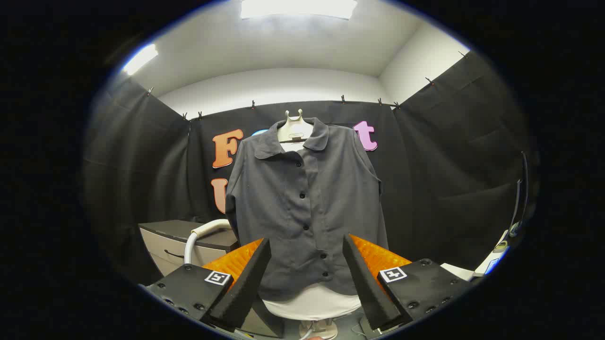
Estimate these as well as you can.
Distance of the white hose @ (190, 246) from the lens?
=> approx. 33.1 centimetres
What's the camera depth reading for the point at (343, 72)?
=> approx. 162.8 centimetres
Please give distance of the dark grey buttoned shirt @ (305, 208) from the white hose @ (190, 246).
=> approx. 40.0 centimetres
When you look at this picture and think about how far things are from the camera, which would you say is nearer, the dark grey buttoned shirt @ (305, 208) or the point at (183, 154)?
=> the dark grey buttoned shirt @ (305, 208)
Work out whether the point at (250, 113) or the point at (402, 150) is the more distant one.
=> the point at (250, 113)
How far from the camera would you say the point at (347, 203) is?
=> approx. 41.2 centimetres
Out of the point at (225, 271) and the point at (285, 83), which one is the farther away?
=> the point at (285, 83)
